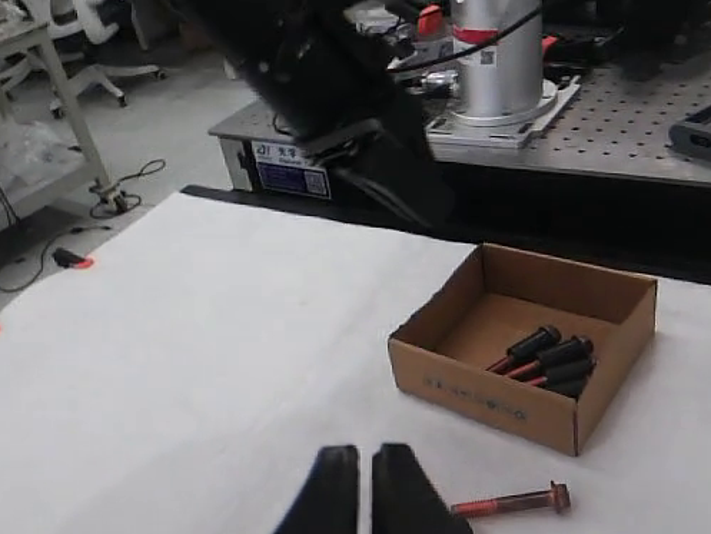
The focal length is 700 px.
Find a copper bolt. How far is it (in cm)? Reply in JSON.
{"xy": [555, 498], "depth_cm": 43.4}
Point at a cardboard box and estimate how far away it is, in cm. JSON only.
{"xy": [507, 291], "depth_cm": 62.0}
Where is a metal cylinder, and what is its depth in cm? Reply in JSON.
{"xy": [504, 75], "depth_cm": 73.0}
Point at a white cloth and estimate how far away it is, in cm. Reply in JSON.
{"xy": [100, 458], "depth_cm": 55.9}
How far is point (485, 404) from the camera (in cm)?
49.6
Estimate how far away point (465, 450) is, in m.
0.494
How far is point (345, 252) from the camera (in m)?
0.736
